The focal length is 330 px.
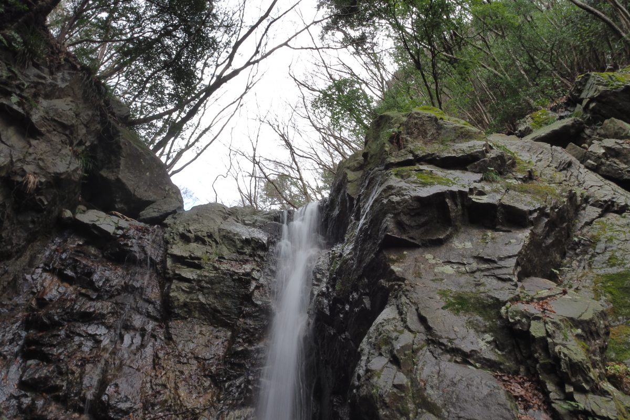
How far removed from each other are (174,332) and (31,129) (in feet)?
17.4

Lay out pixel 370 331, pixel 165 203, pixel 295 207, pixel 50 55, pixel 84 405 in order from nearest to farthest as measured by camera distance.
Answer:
pixel 370 331, pixel 84 405, pixel 50 55, pixel 165 203, pixel 295 207

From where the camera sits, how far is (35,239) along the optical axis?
732 centimetres

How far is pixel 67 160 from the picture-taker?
778cm

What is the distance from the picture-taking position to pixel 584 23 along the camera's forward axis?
33.3 ft

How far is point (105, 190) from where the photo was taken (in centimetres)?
951

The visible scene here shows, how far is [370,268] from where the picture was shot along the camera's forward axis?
5340mm

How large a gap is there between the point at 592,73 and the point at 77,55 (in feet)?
44.6

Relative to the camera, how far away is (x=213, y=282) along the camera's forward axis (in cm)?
775

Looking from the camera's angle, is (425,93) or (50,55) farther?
(425,93)

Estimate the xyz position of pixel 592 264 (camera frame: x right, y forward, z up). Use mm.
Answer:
(4241, 5094, -837)

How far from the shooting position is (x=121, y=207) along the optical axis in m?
9.68

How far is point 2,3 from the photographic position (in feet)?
22.6

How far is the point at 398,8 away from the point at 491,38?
8.74 metres

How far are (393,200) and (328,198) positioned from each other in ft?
17.0

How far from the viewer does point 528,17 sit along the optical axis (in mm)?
12727

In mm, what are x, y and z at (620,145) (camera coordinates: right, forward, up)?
(6387, 6984, 1345)

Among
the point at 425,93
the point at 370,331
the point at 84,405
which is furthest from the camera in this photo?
the point at 425,93

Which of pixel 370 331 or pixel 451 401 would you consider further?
pixel 370 331

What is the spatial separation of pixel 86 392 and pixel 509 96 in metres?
13.9

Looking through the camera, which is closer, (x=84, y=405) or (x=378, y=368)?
(x=378, y=368)

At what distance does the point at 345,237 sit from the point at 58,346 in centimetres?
575

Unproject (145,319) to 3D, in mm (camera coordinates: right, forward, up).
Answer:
(-3597, 7094, -2326)
